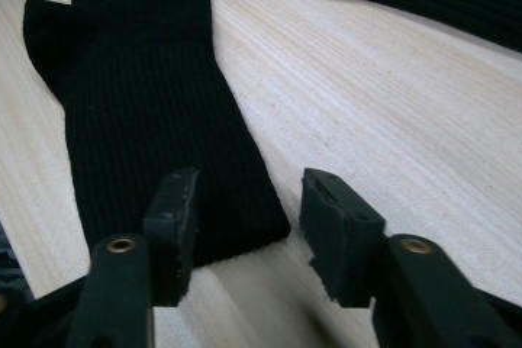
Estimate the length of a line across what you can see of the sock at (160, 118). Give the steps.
True size ≈ 7.4 cm
Opposite edges: (68, 147), (233, 96)
Size in pixels = √((233 - 68)² + (147 - 96)²) = 173 px
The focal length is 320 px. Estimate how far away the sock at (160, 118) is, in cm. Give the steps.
Depth = focal length × true size / size in pixels = 320 × 7.4 / 173 = 13.7 cm
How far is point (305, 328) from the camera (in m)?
0.100
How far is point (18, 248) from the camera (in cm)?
12.9
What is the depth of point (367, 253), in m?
0.067
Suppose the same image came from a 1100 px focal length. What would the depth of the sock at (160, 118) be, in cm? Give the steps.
Depth = focal length × true size / size in pixels = 1100 × 7.4 / 173 = 47.1 cm
